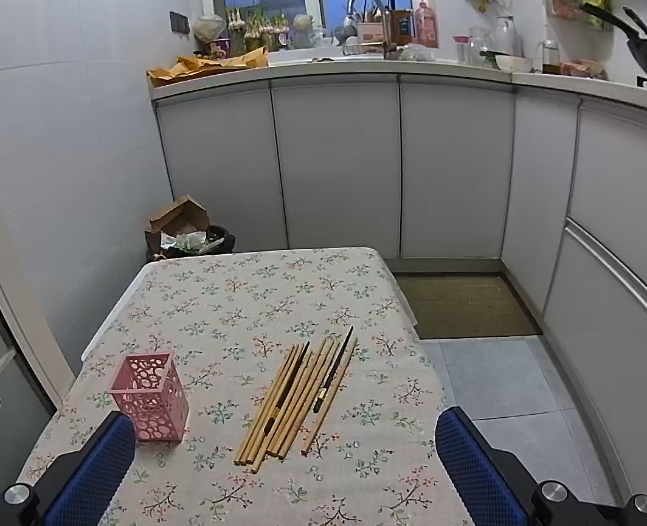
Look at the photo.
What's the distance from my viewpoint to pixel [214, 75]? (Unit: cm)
106.7

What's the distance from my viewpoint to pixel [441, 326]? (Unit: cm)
113.3

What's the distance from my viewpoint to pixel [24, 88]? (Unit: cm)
53.0

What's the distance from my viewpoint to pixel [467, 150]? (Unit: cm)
116.7

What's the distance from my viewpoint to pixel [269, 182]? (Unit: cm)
124.7

